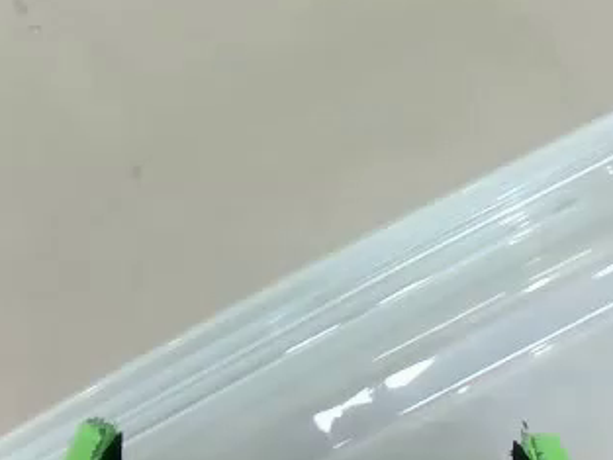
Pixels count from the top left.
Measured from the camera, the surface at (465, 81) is 0.248 metres away.
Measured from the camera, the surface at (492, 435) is 0.229 metres away.
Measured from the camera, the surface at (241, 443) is 0.237 metres away.
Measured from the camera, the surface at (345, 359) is 0.238 metres away.
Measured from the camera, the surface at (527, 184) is 0.240 metres away.
